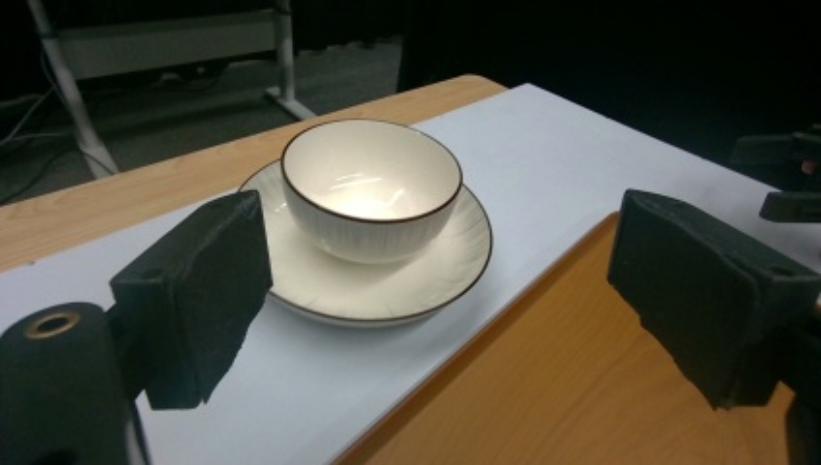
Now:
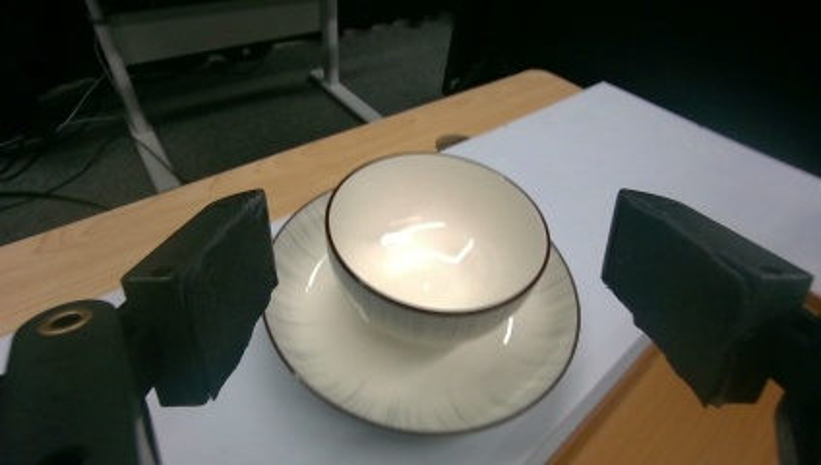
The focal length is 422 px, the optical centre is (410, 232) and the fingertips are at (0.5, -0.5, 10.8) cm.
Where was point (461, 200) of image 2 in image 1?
[395, 156]
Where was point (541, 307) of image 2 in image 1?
[462, 244]
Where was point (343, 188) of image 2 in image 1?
[295, 143]
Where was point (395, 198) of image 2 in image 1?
[341, 155]
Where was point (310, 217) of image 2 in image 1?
[268, 178]
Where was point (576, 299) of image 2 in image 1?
[489, 232]
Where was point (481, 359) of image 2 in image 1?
[413, 282]
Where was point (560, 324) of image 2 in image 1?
[476, 252]
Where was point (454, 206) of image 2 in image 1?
[389, 163]
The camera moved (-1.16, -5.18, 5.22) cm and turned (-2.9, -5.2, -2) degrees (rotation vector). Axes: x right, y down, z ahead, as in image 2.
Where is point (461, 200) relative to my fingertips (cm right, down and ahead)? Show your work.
In image 1: (395, 156)
Lens distortion: small
With the camera's turn undone = (395, 156) rotated by (2.9, 5.2, 2) degrees = (436, 134)
Shift in y = 134 - 200 = -66 px
Pixels from centre = 134 - 232 = -98 px
Depth = (focal length * move down - pixels from centre * move ahead) / shift = (422 * (-5.18) - (-98) * 5.22) / (-66) = (-2185.96 - (-511.56)) / (-66) = -1674.4 / (-66) = 25.4 cm
Right of the camera = (x - centre x) * depth / focal length = (461 - 410) * 25.4 / 422 = 3.1 cm
Down from the camera = (y - centre y) * depth / focal length = (200 - 232) * 25.4 / 422 = -1.9 cm
From the fingertips = (right, down, depth) - fingertips = (3.1, -1.9, 25.4) - (0.5, -0.5, 10.8) = (2.6, -1.4, 14.6) cm
Between the fingers? no
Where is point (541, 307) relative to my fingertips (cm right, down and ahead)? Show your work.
In image 1: (462, 244)
Lens distortion: small
With the camera's turn undone = (462, 244) rotated by (2.9, 5.2, 2) degrees = (501, 225)
Shift in y = 225 - 307 = -82 px
Pixels from centre = 225 - 232 = -7 px
Depth = (focal length * move down - pixels from centre * move ahead) / shift = (422 * (-5.18) - (-7) * 5.22) / (-82) = (-2185.96 - (-36.54)) / (-82) = -2149.42 / (-82) = 26.2 cm
Right of the camera = (x - centre x) * depth / focal length = (541 - 410) * 26.2 / 422 = 8.1 cm
Down from the camera = (y - centre y) * depth / focal length = (307 - 232) * 26.2 / 422 = 4.7 cm
From the fingertips = (right, down, depth) - fingertips = (8.1, 4.7, 26.2) - (0.5, -0.5, 10.8) = (7.6, 5.2, 15.4) cm
Between the fingers? no
